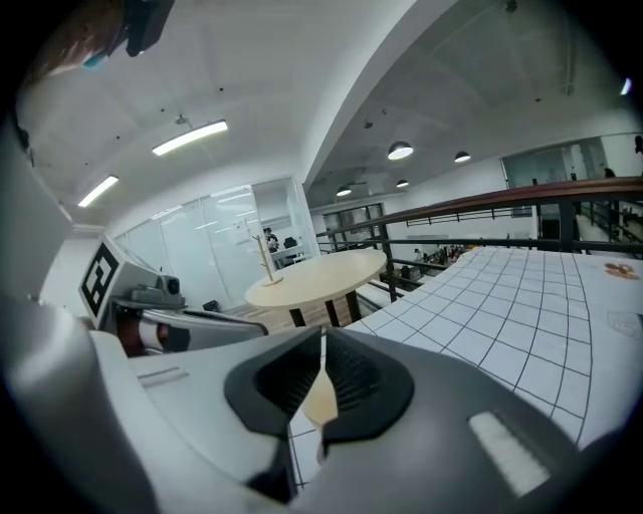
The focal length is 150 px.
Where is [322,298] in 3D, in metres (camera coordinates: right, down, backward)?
(-0.010, 0.173, -0.581)

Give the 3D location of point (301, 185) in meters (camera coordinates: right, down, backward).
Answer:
(-0.476, -1.469, -3.026)

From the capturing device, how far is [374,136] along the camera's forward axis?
339.9 centimetres

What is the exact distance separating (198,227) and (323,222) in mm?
4201

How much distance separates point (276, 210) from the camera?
333.0 centimetres

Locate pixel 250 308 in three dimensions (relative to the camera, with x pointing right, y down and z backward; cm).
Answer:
(-137.3, 101.0, -257.7)

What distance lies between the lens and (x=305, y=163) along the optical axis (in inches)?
101.15

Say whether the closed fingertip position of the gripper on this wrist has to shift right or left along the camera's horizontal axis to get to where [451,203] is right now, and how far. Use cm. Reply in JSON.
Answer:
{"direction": "right", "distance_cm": 69.1}

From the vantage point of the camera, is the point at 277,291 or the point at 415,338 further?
the point at 277,291

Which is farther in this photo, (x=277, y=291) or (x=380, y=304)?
(x=380, y=304)

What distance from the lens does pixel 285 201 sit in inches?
130.37

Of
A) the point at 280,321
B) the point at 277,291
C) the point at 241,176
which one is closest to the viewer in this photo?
the point at 277,291

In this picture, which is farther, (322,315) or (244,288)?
(244,288)

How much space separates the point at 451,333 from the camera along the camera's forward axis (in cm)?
21.3

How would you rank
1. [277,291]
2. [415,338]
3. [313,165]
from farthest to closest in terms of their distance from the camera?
[313,165] → [277,291] → [415,338]

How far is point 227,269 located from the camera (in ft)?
8.915

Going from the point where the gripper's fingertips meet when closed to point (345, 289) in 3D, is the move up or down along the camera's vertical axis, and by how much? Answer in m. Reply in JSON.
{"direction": "down", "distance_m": 0.087}

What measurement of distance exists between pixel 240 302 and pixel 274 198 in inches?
92.80

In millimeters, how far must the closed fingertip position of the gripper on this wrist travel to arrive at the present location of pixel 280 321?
2047

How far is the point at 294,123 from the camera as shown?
2489mm

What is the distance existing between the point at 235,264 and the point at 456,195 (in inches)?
274.50

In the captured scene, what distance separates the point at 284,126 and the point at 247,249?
2683 mm

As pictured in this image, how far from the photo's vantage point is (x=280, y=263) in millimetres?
4681

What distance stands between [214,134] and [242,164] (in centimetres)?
83.1

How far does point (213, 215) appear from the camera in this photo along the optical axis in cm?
256.8

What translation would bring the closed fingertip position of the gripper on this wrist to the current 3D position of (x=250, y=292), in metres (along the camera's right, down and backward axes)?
(-0.456, 0.187, -0.778)

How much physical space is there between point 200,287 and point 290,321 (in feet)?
7.264
